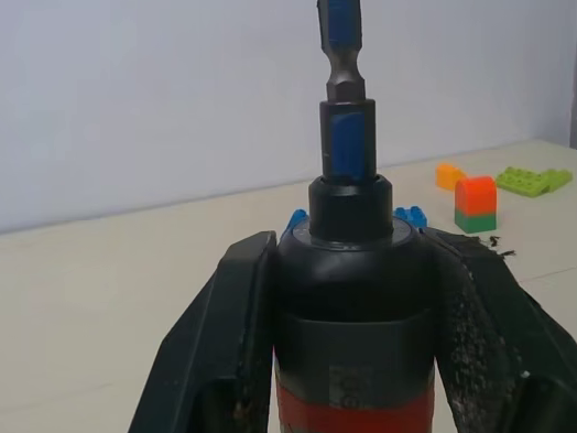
- What's the distance from my viewpoint to the electric screwdriver @ (x=355, y=346)? (in cm)
- approx. 7.7 centimetres
- Estimate the distance between the camera and point (x=312, y=281). (in cm)
- approx. 7.9 centimetres
- I need to know: is point (x=568, y=269) nearer the camera than point (x=327, y=217) is? (Y/N)
- N
- Taking depth into account, what's the distance between point (x=445, y=366) and the electric screwdriver @ (x=355, y=346)? (in cm)
- approx. 1.9 centimetres
